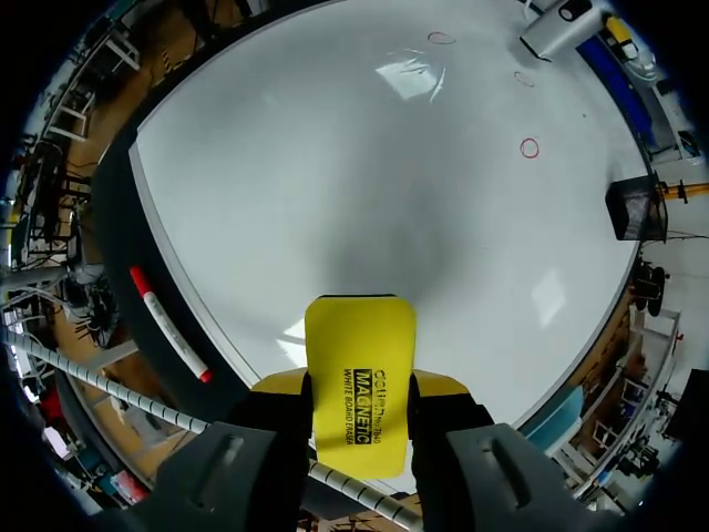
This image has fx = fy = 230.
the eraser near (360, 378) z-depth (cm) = 9.0
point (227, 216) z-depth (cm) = 16.5
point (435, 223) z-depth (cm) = 17.0
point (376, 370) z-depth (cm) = 9.1
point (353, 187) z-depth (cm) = 16.7
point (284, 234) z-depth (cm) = 16.7
